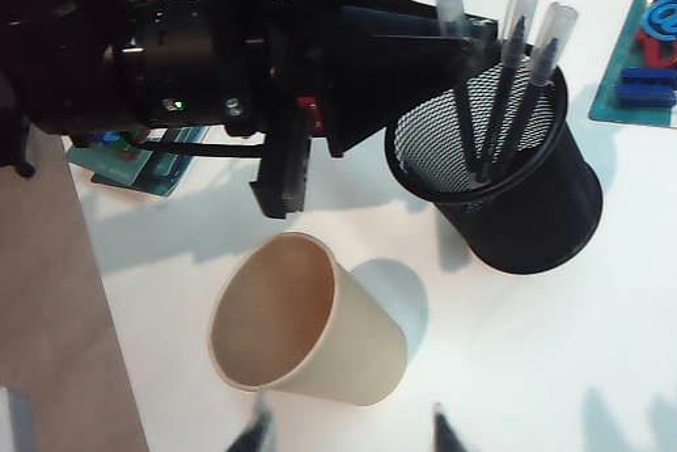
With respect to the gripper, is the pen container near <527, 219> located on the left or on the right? right
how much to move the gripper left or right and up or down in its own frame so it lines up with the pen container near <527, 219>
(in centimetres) right by 6.3 centimetres and down by 7.9 centimetres
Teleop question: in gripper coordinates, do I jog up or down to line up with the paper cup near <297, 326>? down
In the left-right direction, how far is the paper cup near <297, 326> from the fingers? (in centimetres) left by 5.6 centimetres
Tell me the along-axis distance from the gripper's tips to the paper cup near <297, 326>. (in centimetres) ~18.2 centimetres
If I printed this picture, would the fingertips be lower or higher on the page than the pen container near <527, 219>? lower
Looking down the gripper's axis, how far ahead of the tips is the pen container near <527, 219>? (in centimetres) ~17.5 centimetres
